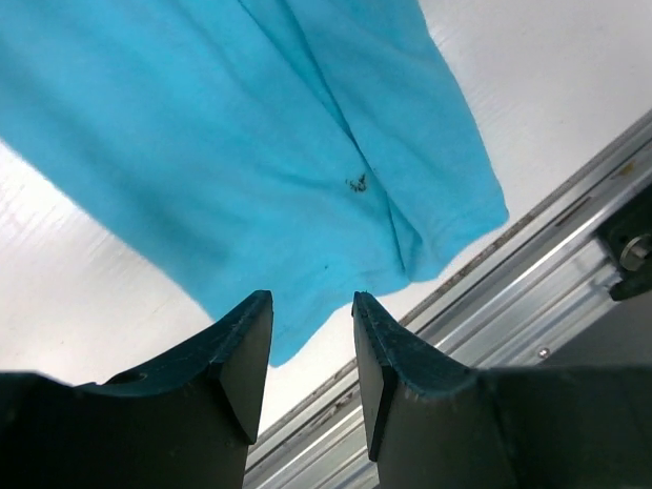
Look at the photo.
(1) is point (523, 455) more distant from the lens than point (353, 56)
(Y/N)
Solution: N.
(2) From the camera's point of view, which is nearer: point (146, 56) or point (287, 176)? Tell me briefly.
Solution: point (146, 56)
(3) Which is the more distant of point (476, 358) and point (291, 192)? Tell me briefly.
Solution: Point (476, 358) is deeper.
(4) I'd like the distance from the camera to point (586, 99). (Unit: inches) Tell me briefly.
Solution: 9.4 inches.
